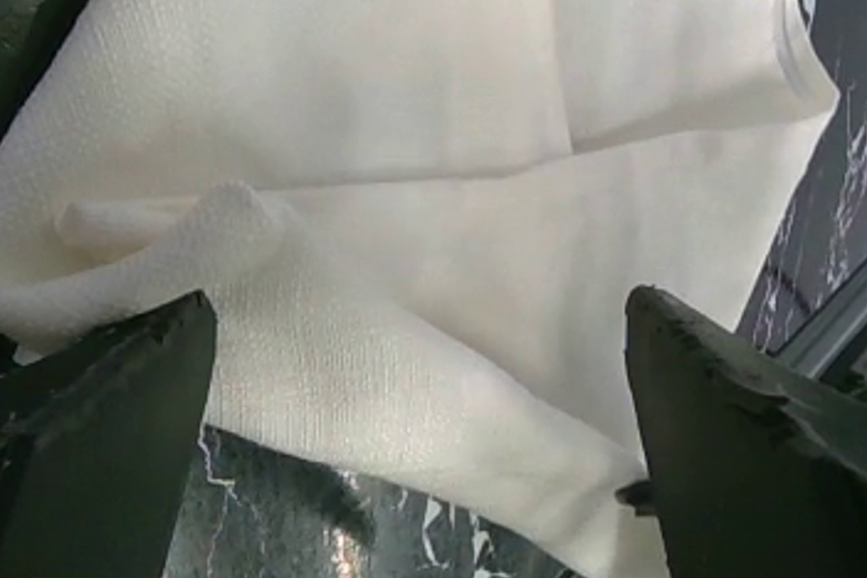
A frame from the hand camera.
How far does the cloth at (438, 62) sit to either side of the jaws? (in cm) Right: 0.4 cm
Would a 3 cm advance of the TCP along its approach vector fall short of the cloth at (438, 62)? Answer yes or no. Yes
